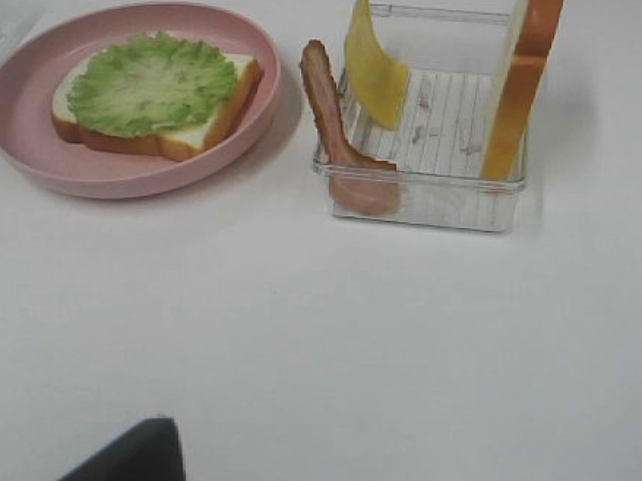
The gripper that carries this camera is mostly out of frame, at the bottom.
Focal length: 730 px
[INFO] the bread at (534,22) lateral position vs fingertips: 6.6 cm right
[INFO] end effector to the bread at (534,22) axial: 33.4 cm
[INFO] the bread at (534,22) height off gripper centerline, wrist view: 5.4 cm up
